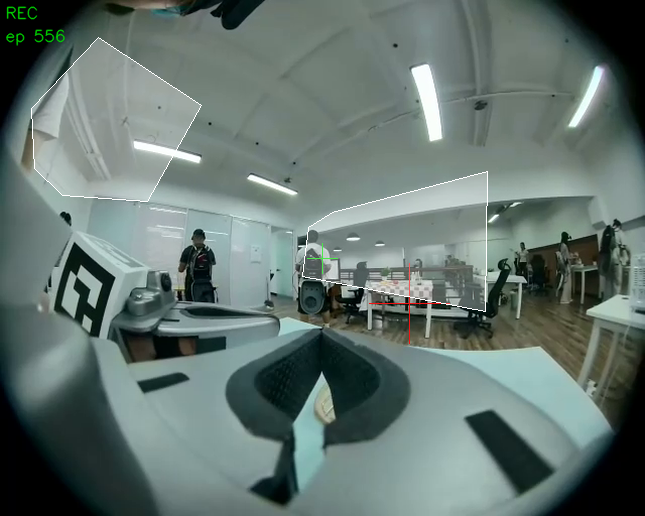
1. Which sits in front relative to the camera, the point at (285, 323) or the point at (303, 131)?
The point at (285, 323)
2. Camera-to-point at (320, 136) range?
258 centimetres
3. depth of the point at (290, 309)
358 centimetres
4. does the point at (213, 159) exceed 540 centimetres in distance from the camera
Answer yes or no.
No
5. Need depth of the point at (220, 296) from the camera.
303 centimetres
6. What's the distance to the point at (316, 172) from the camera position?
382 centimetres
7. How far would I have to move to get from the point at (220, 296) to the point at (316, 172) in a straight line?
394 centimetres
